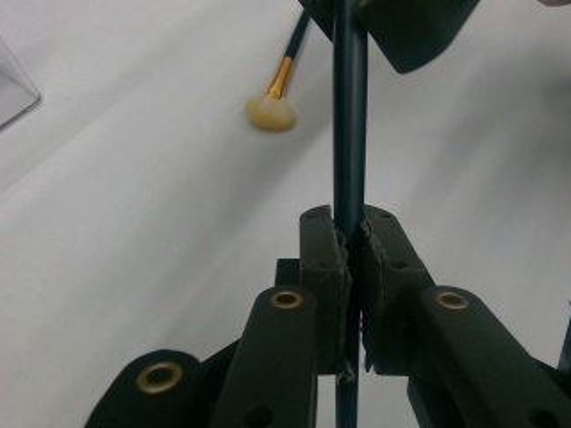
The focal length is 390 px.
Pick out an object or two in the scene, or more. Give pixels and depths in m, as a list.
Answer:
- makeup brush (348, 115): 0.081 m

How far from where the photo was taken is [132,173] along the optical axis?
21.0 centimetres

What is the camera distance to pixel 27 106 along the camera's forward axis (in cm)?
22.3

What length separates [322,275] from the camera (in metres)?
0.071

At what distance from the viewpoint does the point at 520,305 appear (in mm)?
185

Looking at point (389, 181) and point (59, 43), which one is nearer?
point (389, 181)

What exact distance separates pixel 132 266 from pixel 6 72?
11.9cm

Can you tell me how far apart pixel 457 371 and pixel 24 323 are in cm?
18.5

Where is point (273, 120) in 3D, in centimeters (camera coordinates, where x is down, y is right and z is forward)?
(-5.3, -0.6, 22.2)

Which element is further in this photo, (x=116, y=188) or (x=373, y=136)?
(x=373, y=136)

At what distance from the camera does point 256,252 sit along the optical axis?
0.633 ft

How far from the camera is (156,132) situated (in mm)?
222

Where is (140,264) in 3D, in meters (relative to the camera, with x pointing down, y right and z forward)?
(0.024, -0.068, 0.188)

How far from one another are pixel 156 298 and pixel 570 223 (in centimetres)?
22.3

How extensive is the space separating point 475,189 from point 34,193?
0.235 meters

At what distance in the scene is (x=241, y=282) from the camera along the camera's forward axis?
186 mm

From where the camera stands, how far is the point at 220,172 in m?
0.213

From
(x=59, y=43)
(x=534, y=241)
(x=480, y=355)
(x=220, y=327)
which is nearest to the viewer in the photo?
(x=480, y=355)
